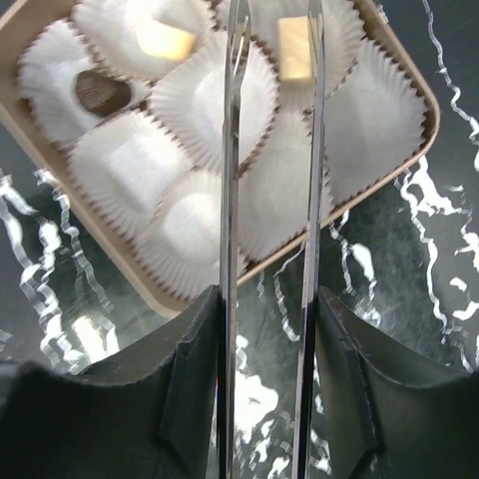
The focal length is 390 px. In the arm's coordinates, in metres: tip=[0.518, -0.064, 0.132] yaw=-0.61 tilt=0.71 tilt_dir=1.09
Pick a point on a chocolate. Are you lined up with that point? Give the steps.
Chocolate: at (166, 41)
Where the gripper would land if it went straight down: (281, 260)
Offset right in the image ≈ -0.067 m
Offset up in the image ≈ 0.122 m
Image right, in the arm's axes = (cos(yaw), sin(yaw)) = (cos(-0.61), sin(-0.61)) = (0.820, -0.573)
Image up, in the arm's axes = (-sin(yaw), cos(yaw)) = (0.573, 0.820)
Move = offset right × image right + offset up × image up = -0.067 × (0.820, -0.573) + 0.122 × (0.573, 0.820) = (0.015, 0.138) m
Goal = tip + move = (0.518, -0.064) + (0.015, 0.138) = (0.533, 0.074) m
Length of the move = √(0.015² + 0.138²) = 0.139 m
Lined up (within 0.02 m)? 0.139 ≥ 0.02, so no
